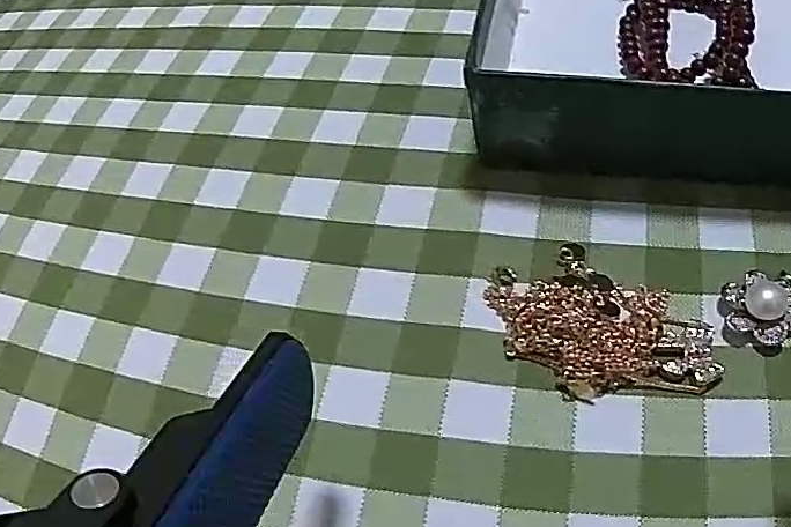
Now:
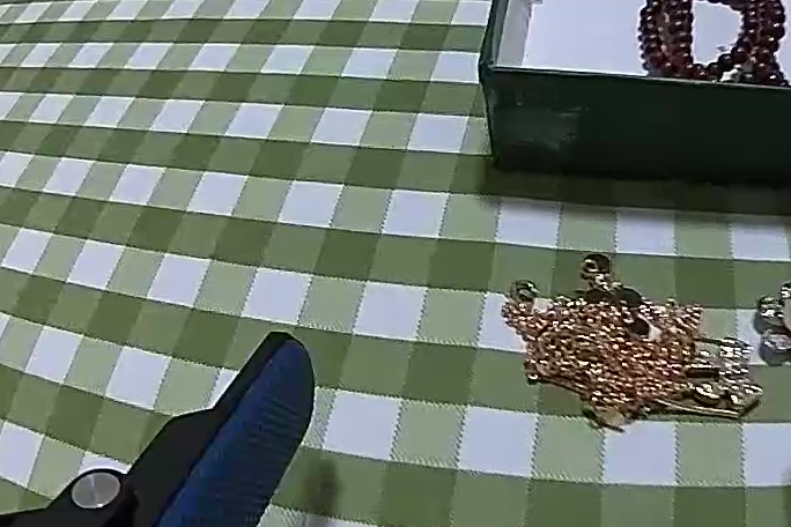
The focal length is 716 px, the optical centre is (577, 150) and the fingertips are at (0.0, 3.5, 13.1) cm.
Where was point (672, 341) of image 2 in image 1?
[641, 322]
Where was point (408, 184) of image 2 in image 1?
[400, 179]
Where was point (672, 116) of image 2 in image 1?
[647, 116]
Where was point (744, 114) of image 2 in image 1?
[714, 115]
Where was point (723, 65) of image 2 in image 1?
[696, 69]
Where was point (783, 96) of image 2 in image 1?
[752, 98]
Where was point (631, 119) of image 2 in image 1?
[608, 119]
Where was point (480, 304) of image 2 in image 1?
[464, 288]
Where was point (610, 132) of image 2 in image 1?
[587, 131]
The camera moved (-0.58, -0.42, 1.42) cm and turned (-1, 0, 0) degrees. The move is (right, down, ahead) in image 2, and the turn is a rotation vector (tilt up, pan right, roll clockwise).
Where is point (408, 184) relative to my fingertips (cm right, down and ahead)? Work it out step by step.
Match in image 1: (400, 179)
Lens distortion: small
With the camera's turn undone = (400, 179) rotated by (1, 0, 0) degrees = (400, 166)
Disparity in y = 166 − 184 = -18 px
Pixels from centre = 166 − 150 = 16 px
Depth = (focal length × move down − pixels from centre × move ahead) ÷ disparity = (716 × (-0.42) − 16 × 1.42) ÷ (-18) = (-300.72 − 22.72) ÷ (-18) = -323.44 ÷ (-18) = 18.0 cm
Right of the camera = (x − centre x) × depth ÷ focal length = (408 − 577) × 18.0 ÷ 716 = -4.2 cm
Down from the camera = (y − centre y) × depth ÷ focal length = (184 − 150) × 18.0 ÷ 716 = 0.9 cm
From the fingertips = (right, down, depth) − fingertips = (-4.2, 0.9, 18.0) − (0.0, 3.5, 13.1) = (-4.2, -2.6, 4.9) cm
If I closed now, would that point be between the fingertips? no
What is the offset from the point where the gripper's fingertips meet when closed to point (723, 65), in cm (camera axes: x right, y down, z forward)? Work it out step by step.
Match in image 1: (696, 69)
Lens distortion: small
With the camera's turn undone = (696, 69) rotated by (1, 0, 0) degrees = (696, 56)
Disparity in x = 696 − 723 = -27 px
Pixels from centre = 696 − 577 = 119 px
Depth = (focal length × move right − pixels from centre × move ahead) ÷ disparity = (716 × (-0.58) − 119 × 1.42) ÷ (-27) = (-415.28 − 168.98) ÷ (-27) = -584.26 ÷ (-27) = 21.6 cm
Right of the camera = (x − centre x) × depth ÷ focal length = (723 − 577) × 21.6 ÷ 716 = 4.4 cm
Down from the camera = (y − centre y) × depth ÷ focal length = (65 − 150) × 21.6 ÷ 716 = -2.6 cm
From the fingertips = (right, down, depth) − fingertips = (4.4, -2.6, 21.6) − (0.0, 3.5, 13.1) = (4.4, -6.1, 8.5) cm
If I closed now, would that point be between the fingertips? no
